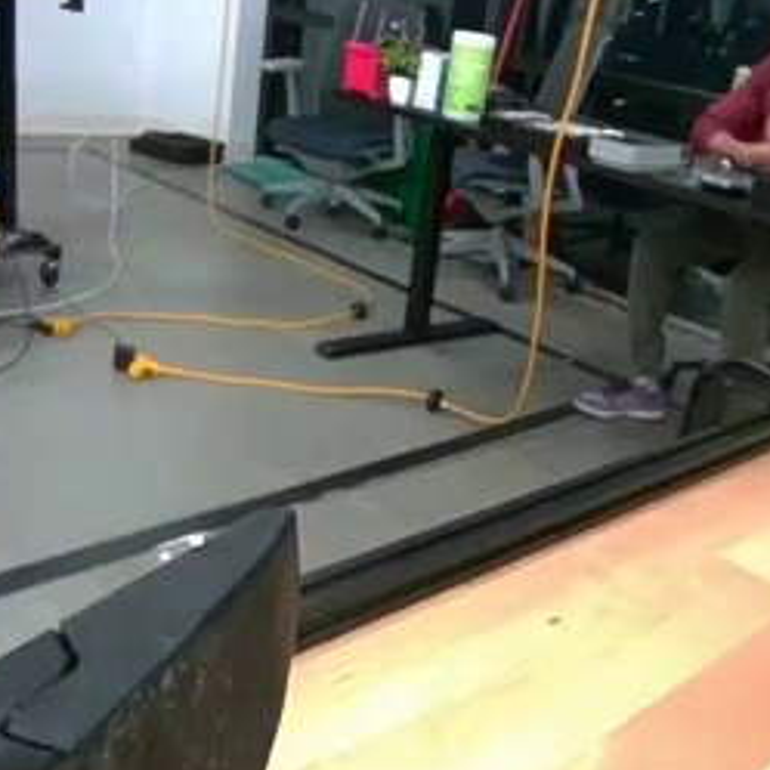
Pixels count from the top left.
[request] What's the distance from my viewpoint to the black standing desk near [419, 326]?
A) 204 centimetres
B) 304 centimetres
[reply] B) 304 centimetres
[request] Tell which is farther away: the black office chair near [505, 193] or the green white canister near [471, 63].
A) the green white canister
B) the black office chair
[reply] B) the black office chair
